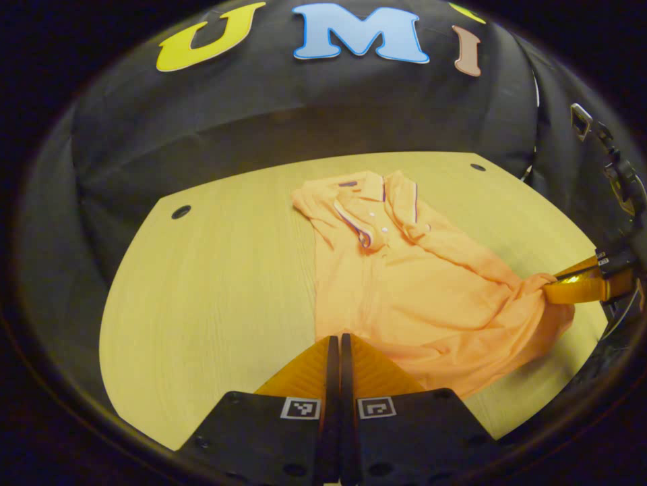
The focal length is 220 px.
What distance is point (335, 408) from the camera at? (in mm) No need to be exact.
60 mm
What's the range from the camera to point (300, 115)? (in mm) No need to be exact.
483 mm
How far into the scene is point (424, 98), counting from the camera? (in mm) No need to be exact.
467 mm
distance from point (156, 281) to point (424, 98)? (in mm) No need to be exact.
862 mm
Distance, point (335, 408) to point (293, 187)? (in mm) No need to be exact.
480 mm
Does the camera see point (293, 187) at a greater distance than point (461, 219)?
Yes
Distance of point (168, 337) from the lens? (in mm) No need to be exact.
211 mm
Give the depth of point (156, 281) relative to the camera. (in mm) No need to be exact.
296 mm
